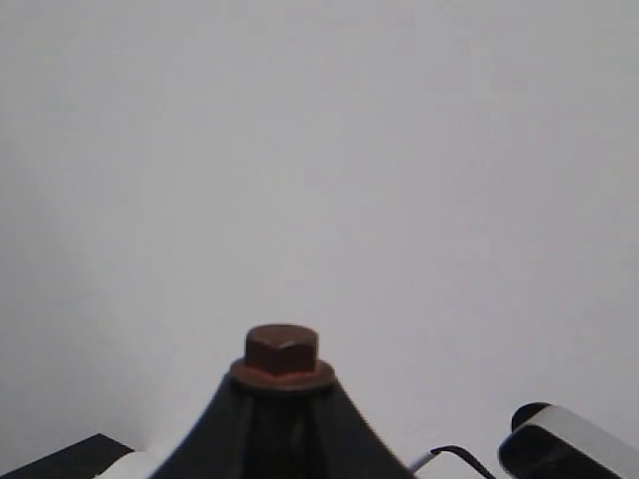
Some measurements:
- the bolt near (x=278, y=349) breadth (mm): 13
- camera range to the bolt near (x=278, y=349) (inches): 4
